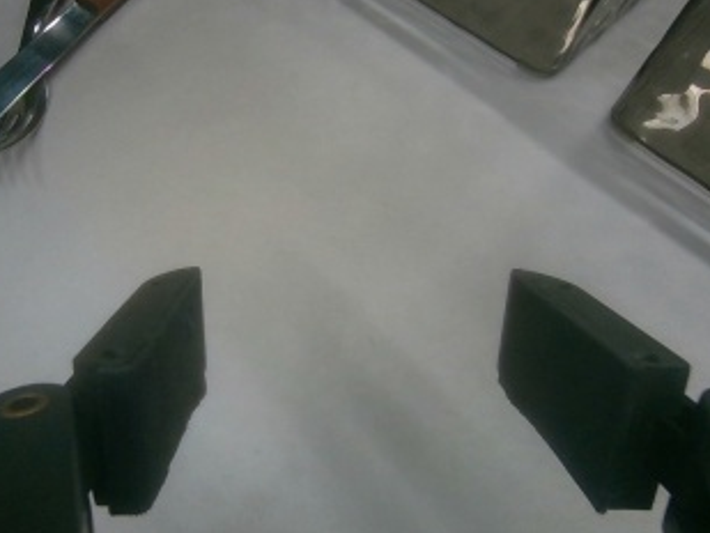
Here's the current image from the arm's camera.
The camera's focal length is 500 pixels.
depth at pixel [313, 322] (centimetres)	16
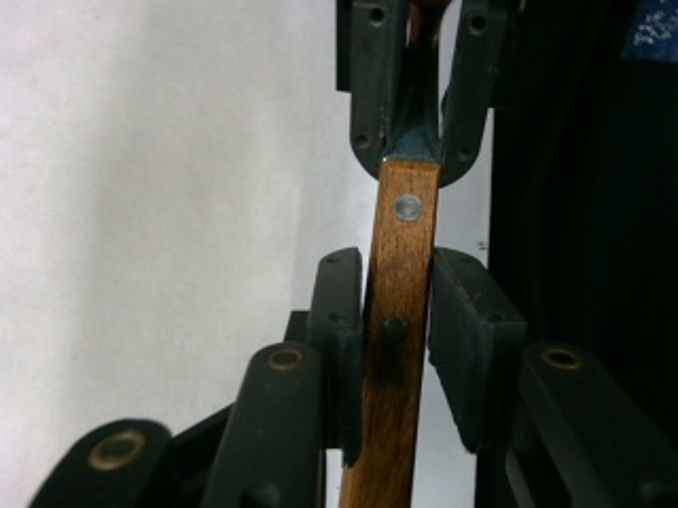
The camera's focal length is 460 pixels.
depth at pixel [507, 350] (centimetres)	7
